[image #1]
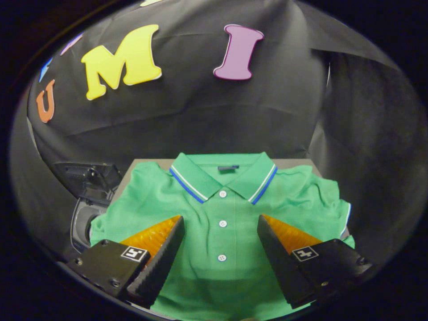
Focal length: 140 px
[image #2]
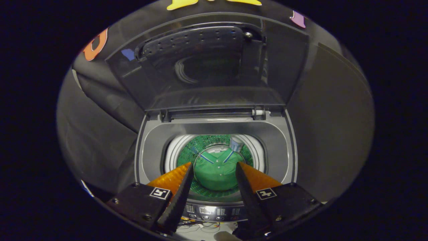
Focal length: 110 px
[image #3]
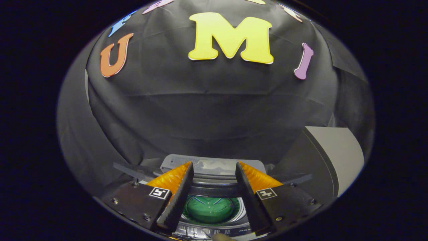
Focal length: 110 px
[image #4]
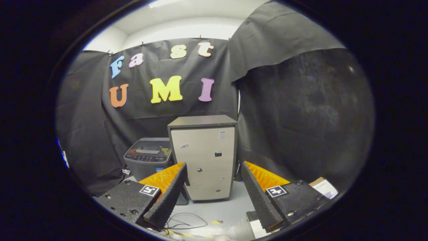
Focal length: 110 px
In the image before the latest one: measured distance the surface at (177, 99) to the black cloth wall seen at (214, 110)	7.4 in
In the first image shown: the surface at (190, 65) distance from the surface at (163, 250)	21.2 in
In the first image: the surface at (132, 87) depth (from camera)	15.8 in
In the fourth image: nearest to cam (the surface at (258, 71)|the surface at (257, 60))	the surface at (257, 60)
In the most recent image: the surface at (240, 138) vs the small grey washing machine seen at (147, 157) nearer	the small grey washing machine seen at (147, 157)
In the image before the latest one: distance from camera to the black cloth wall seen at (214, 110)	20.2 in
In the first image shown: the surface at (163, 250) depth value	3.1 in
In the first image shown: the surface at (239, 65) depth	15.4 in
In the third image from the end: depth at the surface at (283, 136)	6.8 in
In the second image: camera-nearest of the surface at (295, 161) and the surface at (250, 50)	the surface at (250, 50)
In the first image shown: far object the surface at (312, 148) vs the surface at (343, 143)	the surface at (312, 148)
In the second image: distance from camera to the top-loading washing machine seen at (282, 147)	6.8 in
